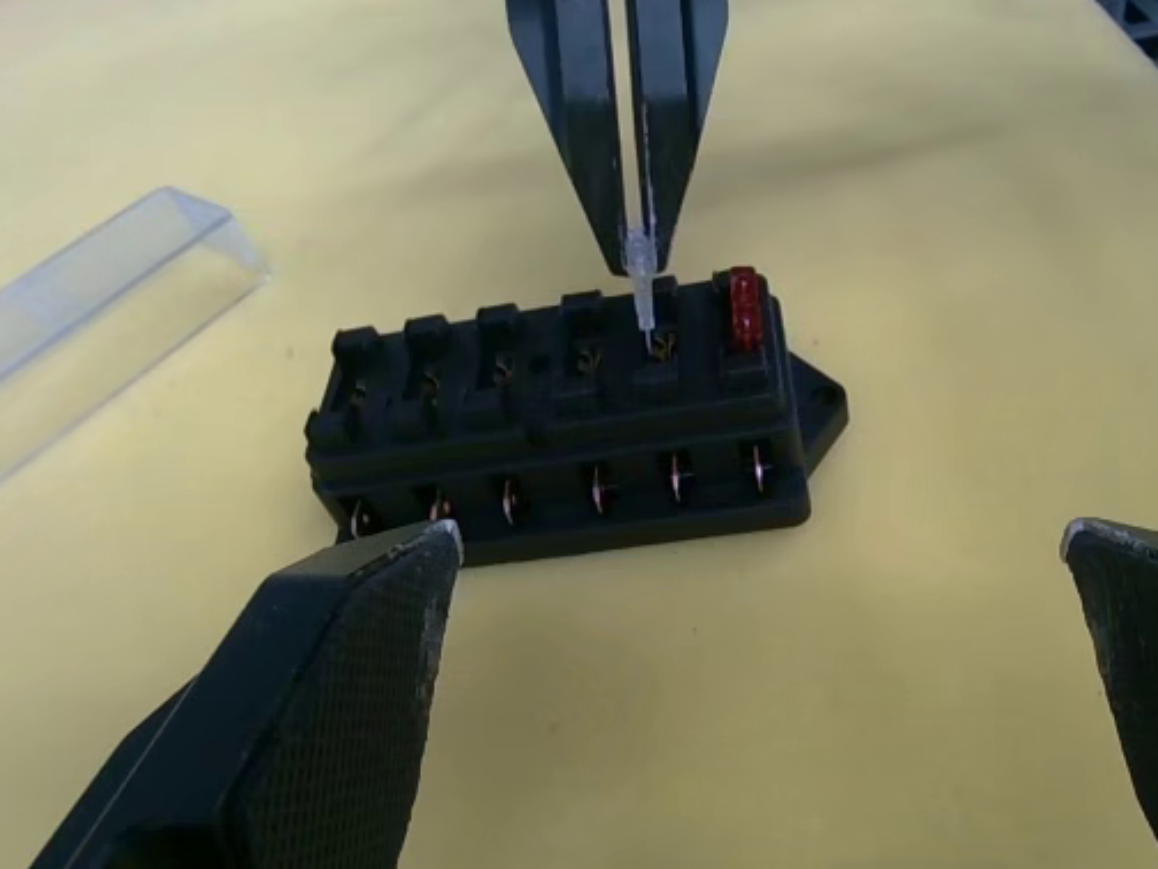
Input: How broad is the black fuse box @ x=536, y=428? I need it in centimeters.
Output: My estimate is 4.6 centimeters.
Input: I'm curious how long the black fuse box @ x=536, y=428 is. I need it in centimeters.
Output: Best guess, 10.0 centimeters.
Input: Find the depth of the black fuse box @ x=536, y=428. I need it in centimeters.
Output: It's roughly 15.7 centimeters from the lens.
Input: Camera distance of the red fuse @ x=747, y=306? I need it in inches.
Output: It's about 6.1 inches away.
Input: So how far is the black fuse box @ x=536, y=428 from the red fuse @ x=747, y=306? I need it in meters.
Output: Somewhere around 0.042 meters.
